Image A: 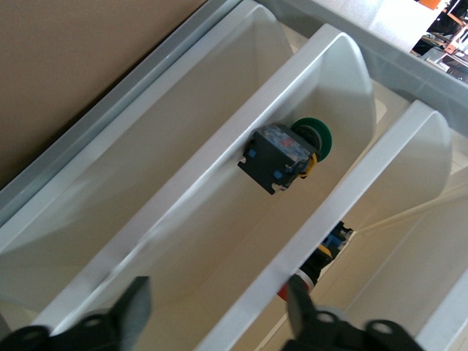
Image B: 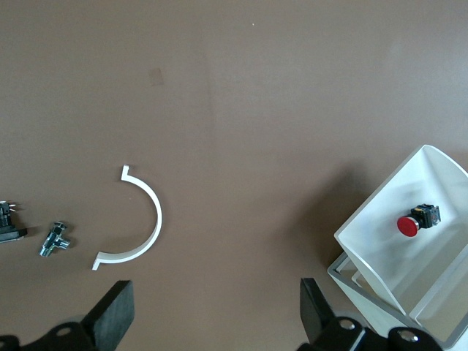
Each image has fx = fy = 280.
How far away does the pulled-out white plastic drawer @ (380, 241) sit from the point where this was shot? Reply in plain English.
That's 522 mm.
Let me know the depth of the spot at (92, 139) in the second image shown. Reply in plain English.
The depth is 491 mm.
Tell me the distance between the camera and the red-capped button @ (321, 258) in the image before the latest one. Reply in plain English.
Looks like 218 mm.
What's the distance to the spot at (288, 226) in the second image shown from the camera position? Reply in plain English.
Depth: 632 mm.
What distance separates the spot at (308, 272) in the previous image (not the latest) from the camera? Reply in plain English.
Estimated at 216 mm.
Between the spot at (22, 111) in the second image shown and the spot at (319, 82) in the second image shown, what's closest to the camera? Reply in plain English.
The spot at (22, 111) in the second image shown, it seems.
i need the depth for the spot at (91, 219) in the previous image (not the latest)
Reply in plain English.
186 mm.
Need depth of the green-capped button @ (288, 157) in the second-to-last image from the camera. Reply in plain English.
About 161 mm.
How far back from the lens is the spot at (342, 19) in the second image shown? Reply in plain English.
Looks like 601 mm.
